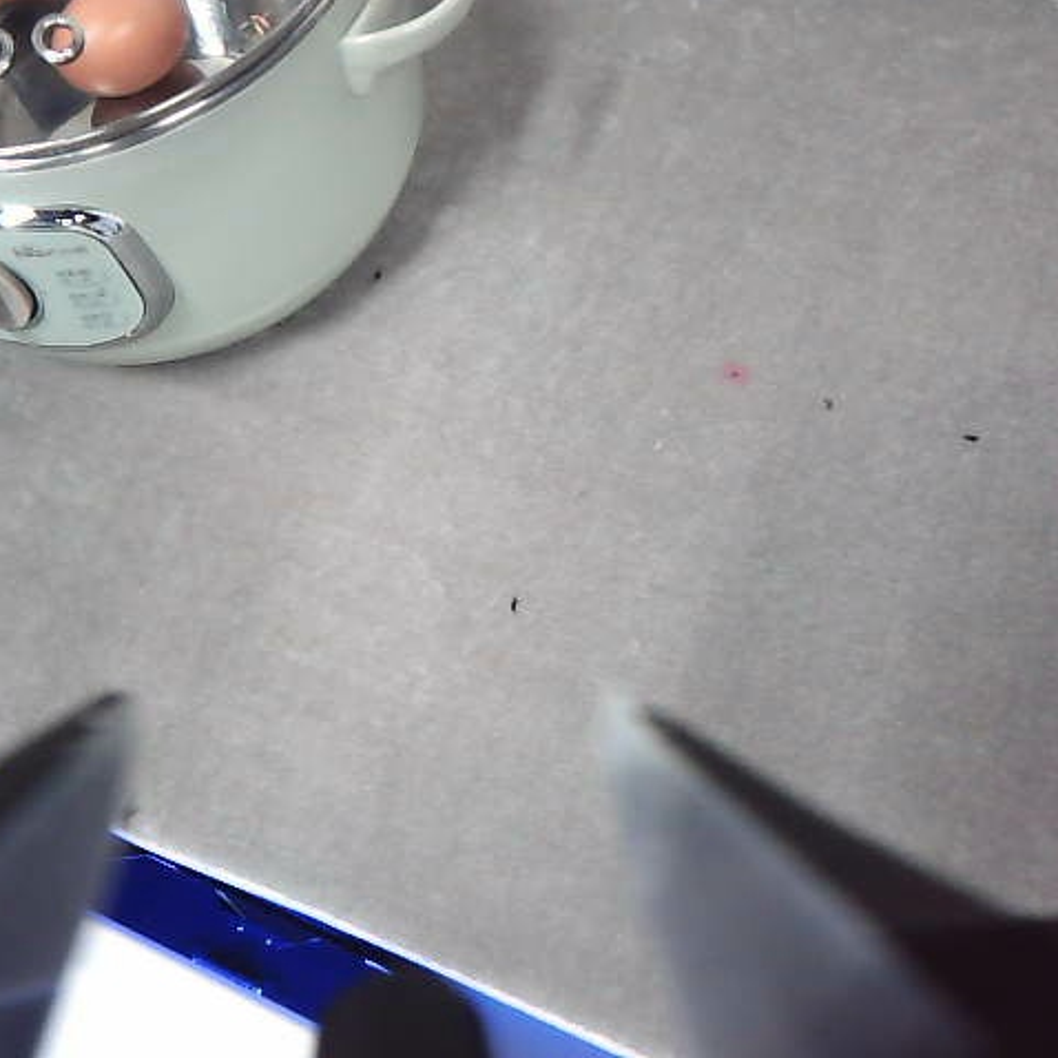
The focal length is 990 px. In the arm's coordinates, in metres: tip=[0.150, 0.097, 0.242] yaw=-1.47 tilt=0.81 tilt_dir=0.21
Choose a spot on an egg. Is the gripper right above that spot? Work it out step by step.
Egg: at (122, 34)
Going straight down, the gripper lands at: (454, 883)
Gap right in the picture ≈ -0.119 m
Gap up in the picture ≈ 0.296 m
Picture right, in the arm's axes = (cos(yaw), sin(yaw)) = (cos(-1.47), sin(-1.47)) = (0.101, -0.995)
Picture up, in the arm's axes = (-sin(yaw), cos(yaw)) = (0.995, 0.101)
Move = gap right × picture right + gap up × picture up = -0.119 × (0.101, -0.995) + 0.296 × (0.995, 0.101) = (0.283, 0.148) m
Goal = tip + move = (0.150, 0.097) + (0.283, 0.148) = (0.433, 0.245) m
Length of the move = √(0.283² + 0.148²) = 0.319 m
Lined up (within 0.02 m)? 0.319 ≥ 0.02, so no
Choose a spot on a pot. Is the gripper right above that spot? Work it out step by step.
Pot: at (237, 215)
Going straight down, the gripper lands at: (454, 883)
Gap right in the picture ≈ -0.071 m
Gap up in the picture ≈ 0.215 m
Picture right, in the arm's axes = (cos(yaw), sin(yaw)) = (cos(-1.47), sin(-1.47)) = (0.101, -0.995)
Picture up, in the arm's axes = (-sin(yaw), cos(yaw)) = (0.995, 0.101)
Move = gap right × picture right + gap up × picture up = -0.071 × (0.101, -0.995) + 0.215 × (0.995, 0.101) = (0.207, 0.092) m
Goal = tip + move = (0.150, 0.097) + (0.207, 0.092) = (0.357, 0.189) m
Length of the move = √(0.207² + 0.092²) = 0.227 m
Lined up (within 0.02 m)? 0.227 ≥ 0.02, so no
